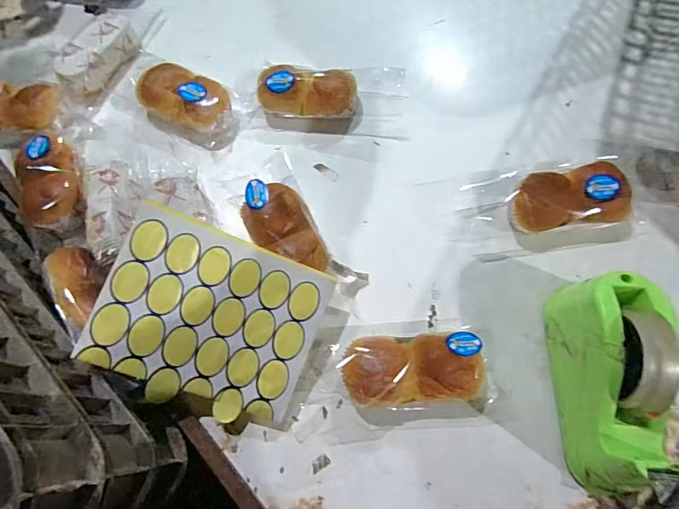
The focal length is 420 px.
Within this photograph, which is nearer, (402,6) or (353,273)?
(353,273)

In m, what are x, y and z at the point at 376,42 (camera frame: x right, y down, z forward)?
(0.056, -0.325, 0.651)

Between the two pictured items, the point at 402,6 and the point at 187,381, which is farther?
the point at 402,6

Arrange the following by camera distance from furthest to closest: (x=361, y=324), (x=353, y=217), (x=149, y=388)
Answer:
(x=353, y=217), (x=361, y=324), (x=149, y=388)

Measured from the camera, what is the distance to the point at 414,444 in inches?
17.84

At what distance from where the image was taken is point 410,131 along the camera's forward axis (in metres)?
0.589

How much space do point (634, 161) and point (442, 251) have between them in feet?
0.960

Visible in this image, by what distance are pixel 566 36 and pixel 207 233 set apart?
0.606m

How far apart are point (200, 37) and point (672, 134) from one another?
693 millimetres

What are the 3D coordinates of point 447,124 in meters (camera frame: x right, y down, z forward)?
(0.150, -0.182, 0.592)

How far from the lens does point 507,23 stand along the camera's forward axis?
2.148ft

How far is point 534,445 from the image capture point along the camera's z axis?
45.1 cm

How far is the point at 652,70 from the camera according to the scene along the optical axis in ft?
2.031

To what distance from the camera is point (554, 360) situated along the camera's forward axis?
0.465 metres

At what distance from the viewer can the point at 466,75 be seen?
24.36 inches

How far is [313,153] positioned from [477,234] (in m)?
0.240

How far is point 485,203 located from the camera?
21.57 inches

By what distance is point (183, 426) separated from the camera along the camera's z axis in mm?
458

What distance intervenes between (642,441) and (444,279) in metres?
0.242

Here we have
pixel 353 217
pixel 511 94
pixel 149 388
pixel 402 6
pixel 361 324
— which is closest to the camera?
pixel 149 388

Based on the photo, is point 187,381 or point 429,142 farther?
point 429,142

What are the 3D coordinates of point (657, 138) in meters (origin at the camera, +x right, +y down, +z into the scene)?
(0.431, -0.158, 0.576)

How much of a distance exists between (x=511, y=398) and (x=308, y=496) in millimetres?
243
